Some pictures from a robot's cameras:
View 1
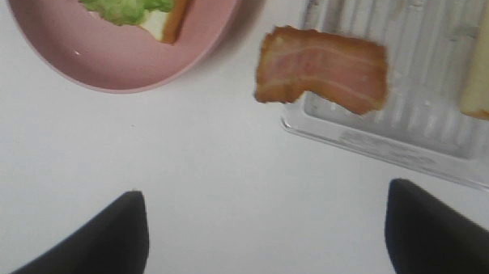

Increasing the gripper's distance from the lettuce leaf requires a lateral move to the right.
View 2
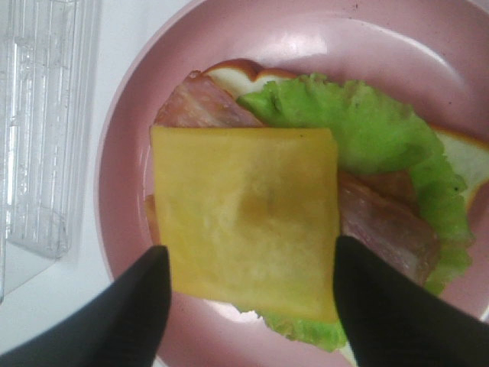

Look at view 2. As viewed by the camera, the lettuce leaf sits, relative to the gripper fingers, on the right.
